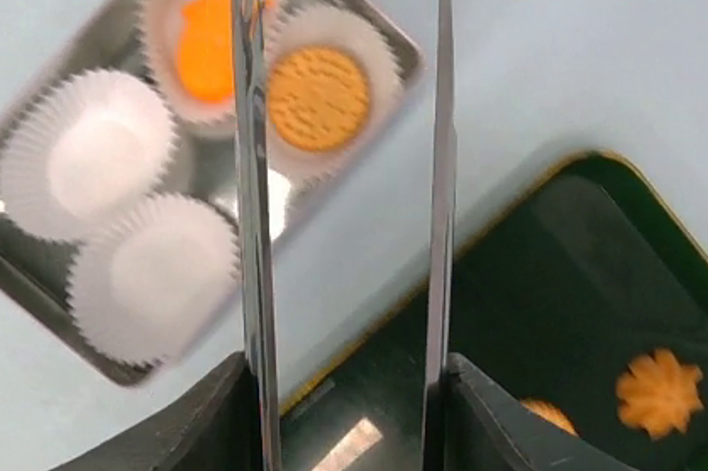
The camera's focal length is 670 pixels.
The round orange cookie @ x=319, y=90: which way does the flower-shaped orange cookie @ x=658, y=387 have to move to get there, right or left?
left
Is 26 centimeters of forward travel too little to carry the fingertips to the point where they line up with the round orange cookie @ x=319, y=90? Write 1 for yes and 0 for no.
0
Image question: is the round orange cookie @ x=319, y=90 up or down from the flower-shaped orange cookie @ x=658, y=387?
up
